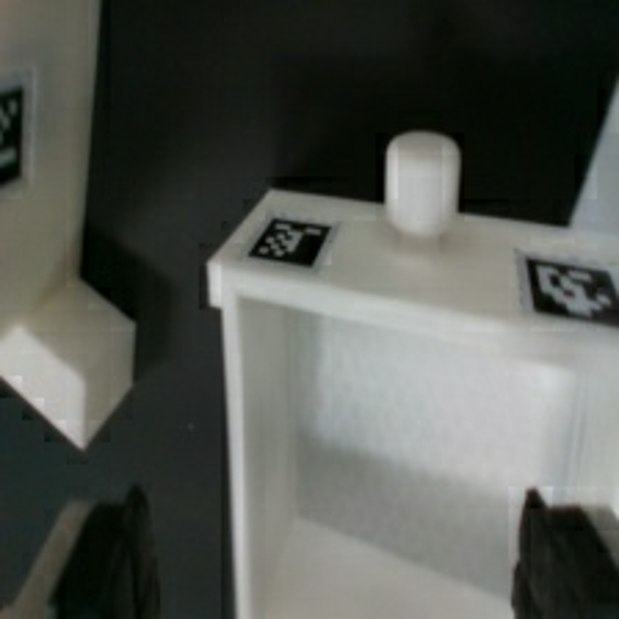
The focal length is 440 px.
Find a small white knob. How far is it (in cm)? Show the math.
Location: (421, 167)
Edges: (388, 186), (457, 186)
Apparent span = 457 - 388 = 69 px
Real span ≈ 1.8 cm
Distance from the camera = focal length * real span / apparent span = 440 * 1.8 / 69 = 11.5 cm
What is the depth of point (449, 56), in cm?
13.3
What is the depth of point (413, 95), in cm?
13.9
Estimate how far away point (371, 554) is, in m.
0.18
